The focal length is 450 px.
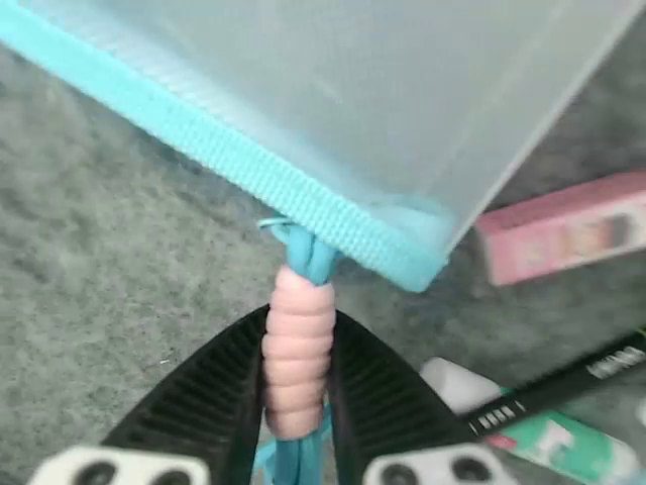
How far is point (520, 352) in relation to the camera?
157 millimetres

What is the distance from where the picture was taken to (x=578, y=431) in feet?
0.514

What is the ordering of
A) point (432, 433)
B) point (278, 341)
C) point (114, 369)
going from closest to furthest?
point (432, 433) < point (278, 341) < point (114, 369)

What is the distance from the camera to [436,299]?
0.147 metres

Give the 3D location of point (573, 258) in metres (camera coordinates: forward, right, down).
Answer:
(0.124, 0.065, 0.004)

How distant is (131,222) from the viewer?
0.135 metres

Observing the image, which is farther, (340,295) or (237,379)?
(340,295)

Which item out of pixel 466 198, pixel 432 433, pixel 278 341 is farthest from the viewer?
pixel 466 198

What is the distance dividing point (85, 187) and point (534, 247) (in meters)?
0.126

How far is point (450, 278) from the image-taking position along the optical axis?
0.144 meters

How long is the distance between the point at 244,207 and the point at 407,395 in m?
0.070

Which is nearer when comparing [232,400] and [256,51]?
[232,400]

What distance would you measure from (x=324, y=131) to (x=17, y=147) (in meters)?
0.084

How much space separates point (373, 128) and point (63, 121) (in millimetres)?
83

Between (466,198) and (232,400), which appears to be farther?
(466,198)

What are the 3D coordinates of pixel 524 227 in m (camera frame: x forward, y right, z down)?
(0.121, 0.050, -0.004)

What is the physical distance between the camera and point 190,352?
15.7 cm

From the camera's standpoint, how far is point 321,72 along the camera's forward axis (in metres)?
0.116

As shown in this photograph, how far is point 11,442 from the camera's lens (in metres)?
0.176

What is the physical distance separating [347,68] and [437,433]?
0.086 metres

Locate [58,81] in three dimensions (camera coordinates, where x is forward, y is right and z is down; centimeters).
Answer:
(11.7, -7.1, -4.1)

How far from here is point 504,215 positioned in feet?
0.422

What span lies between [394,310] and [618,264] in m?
0.071
